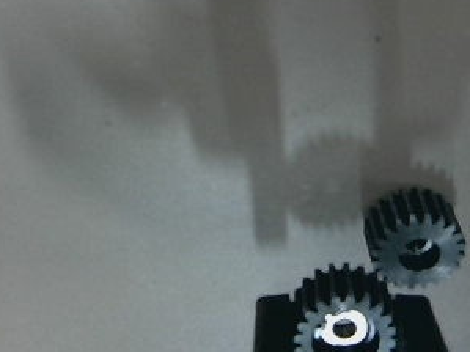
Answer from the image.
How wide is the small dark toothed bearing gear at pixel (415,241) from the gripper's point of view?
~2.0 centimetres
Depth estimate for the small dark toothed bearing gear at pixel (415,241), please.
~16.4 centimetres
